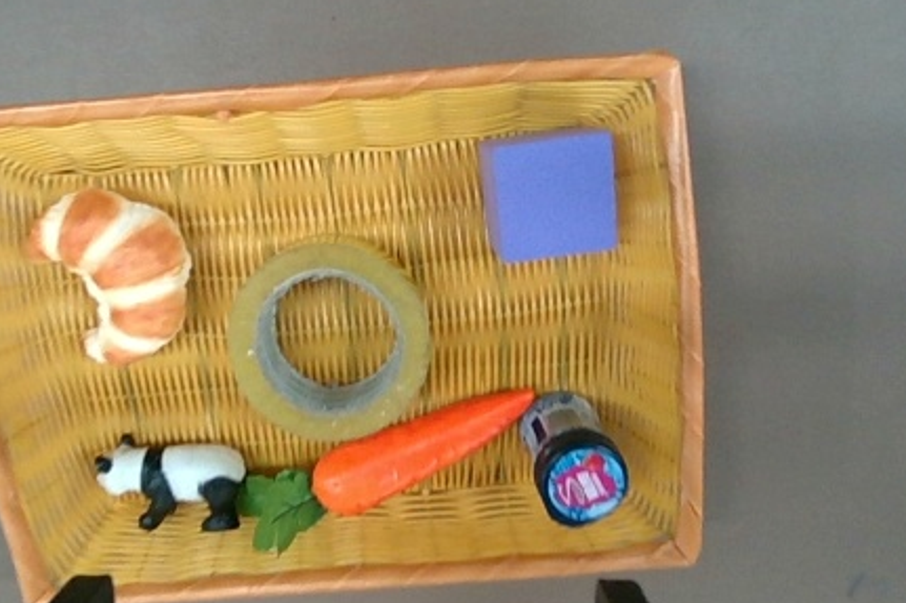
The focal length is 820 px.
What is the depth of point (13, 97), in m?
0.466
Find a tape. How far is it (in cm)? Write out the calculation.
Pixel: (318, 410)
Opposite edges: (311, 242), (347, 438)
Size in the image = sqrt((347 - 311)^2 + (438 - 242)^2) = 199 px
Physical size ≈ 11.2 cm
Depth = focal length * physical size / size in the image = 820 * 11.2 / 199 = 46.2 cm
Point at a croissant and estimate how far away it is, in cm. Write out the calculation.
Pixel: (127, 248)
Opposite edges: (75, 192), (163, 343)
Size in the image = sqrt((163 - 75)^2 + (343 - 192)^2) = 175 px
Physical size ≈ 9.5 cm
Depth = focal length * physical size / size in the image = 820 * 9.5 / 175 = 44.5 cm
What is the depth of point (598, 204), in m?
0.417
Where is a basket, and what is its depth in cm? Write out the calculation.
Pixel: (368, 158)
Opposite edges: (291, 85), (336, 589)
Size in the image = sqrt((336 - 291)^2 + (589 - 85)^2) = 506 px
Physical size ≈ 27.8 cm
Depth = focal length * physical size / size in the image = 820 * 27.8 / 506 = 45.1 cm
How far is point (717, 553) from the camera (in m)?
0.539
